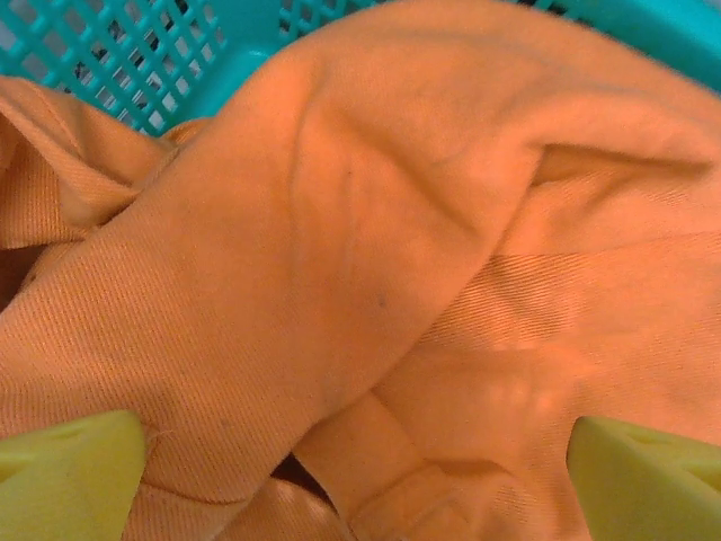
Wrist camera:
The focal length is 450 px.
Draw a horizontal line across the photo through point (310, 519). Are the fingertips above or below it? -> Above
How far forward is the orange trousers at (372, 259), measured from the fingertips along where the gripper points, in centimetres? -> Approx. 6 centimetres
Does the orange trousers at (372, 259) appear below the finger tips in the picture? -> No
